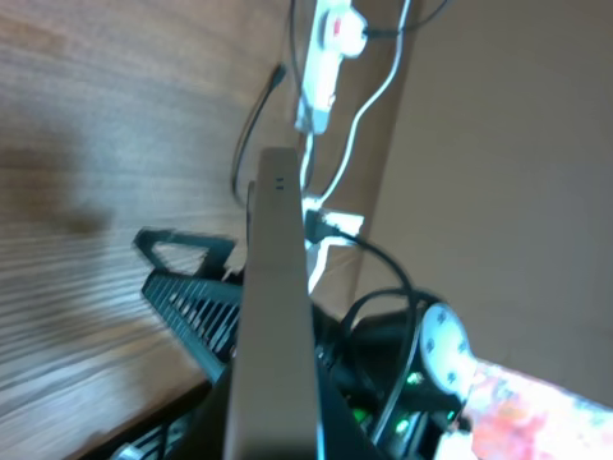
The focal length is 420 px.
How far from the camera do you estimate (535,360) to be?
851 mm

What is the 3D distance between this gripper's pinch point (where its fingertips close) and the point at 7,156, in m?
0.251

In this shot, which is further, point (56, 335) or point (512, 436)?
point (512, 436)

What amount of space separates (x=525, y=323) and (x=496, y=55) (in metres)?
0.528

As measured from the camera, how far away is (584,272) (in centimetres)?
79.6

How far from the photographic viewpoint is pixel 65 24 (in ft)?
0.848

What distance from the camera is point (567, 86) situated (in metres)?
0.778

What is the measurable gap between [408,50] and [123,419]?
2.724 feet

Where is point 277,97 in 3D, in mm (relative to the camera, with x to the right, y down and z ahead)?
(-35, -159, 498)

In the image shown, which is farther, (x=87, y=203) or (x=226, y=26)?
(x=226, y=26)

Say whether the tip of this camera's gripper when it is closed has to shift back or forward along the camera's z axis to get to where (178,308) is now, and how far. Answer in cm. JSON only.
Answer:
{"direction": "forward", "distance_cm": 12.7}

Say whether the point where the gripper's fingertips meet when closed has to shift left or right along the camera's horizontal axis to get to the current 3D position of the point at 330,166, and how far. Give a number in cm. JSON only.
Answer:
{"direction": "right", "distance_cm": 4.6}

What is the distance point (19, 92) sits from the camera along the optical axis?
0.244 m

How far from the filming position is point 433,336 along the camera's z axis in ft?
0.893

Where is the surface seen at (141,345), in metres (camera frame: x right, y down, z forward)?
(-0.166, 0.116, 0.401)

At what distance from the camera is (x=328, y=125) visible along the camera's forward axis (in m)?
0.638

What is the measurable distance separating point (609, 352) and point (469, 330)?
23.6 cm

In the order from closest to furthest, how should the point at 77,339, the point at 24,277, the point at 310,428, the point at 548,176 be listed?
the point at 310,428 < the point at 24,277 < the point at 77,339 < the point at 548,176

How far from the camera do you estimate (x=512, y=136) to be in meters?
0.825

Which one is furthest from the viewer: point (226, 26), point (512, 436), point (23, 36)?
point (512, 436)

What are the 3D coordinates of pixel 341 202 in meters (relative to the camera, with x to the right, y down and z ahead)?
(0.063, -0.050, 0.770)

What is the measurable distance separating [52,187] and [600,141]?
0.857 m

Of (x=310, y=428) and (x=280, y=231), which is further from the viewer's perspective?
(x=280, y=231)

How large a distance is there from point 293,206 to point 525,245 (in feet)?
2.764

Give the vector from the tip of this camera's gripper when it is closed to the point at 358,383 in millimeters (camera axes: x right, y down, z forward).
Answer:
(44, 73, 197)

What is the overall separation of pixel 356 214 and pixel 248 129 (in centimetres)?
43.9

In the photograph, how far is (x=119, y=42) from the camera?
0.296m
